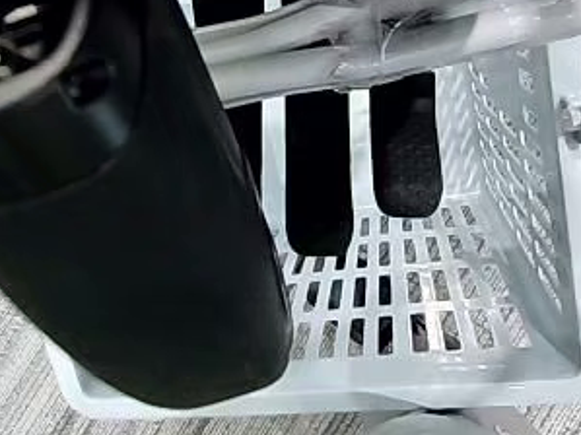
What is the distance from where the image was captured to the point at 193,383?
2.94 inches

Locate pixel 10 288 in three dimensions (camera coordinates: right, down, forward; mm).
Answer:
(-28, 7, 58)

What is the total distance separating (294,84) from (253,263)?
1.90 inches

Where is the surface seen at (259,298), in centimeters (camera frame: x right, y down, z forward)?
(-0.4, 1.0, 7.3)

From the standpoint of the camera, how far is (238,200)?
6.4 cm

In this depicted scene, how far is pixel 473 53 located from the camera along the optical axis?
10.1 cm

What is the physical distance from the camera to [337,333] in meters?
0.277

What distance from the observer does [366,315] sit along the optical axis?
281mm

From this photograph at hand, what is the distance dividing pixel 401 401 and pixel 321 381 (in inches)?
1.33

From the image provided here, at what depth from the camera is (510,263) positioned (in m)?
0.279

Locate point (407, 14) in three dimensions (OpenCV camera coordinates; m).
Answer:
(0.020, -0.035, 0.097)

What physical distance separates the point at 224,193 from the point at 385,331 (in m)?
0.239

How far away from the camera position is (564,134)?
0.211m

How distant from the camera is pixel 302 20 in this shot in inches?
3.95

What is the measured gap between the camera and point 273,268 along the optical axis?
0.247 feet

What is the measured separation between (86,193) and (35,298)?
0.050 ft

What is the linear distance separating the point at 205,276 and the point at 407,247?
27.6cm
